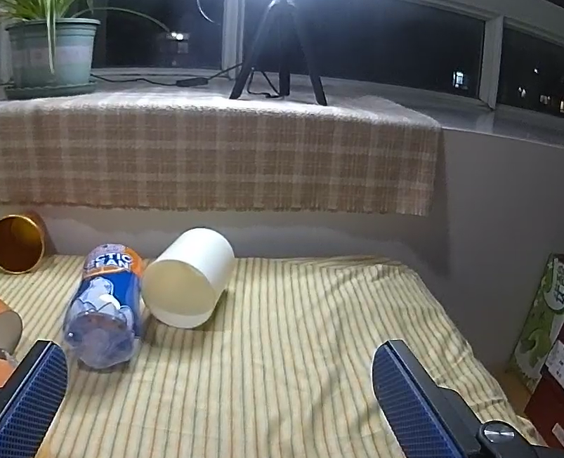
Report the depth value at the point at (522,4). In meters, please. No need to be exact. 1.22 m
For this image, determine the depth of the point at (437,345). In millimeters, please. 404 mm
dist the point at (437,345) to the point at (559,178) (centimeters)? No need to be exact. 42 cm
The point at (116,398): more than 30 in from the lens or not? No
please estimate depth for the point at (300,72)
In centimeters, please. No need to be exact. 123 cm
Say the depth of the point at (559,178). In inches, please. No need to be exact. 24 in
